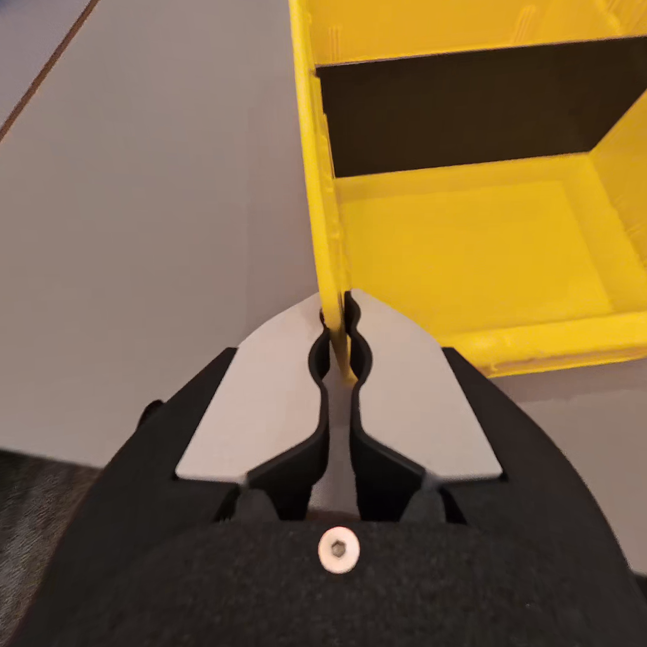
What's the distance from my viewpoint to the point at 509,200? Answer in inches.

8.6

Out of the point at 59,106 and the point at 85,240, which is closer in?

point at 85,240

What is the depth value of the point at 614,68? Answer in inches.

6.5

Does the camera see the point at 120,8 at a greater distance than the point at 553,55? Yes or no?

yes

